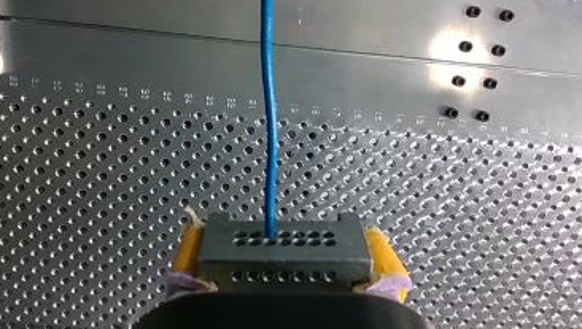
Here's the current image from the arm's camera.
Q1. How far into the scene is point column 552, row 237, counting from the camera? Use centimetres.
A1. 49.9

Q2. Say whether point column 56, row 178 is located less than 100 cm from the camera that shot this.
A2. Yes.

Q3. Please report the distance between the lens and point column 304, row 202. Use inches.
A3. 18.8

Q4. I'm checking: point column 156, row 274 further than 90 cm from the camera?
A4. No.

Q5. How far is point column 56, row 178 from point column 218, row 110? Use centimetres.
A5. 17.3

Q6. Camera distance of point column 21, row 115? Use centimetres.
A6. 44.2

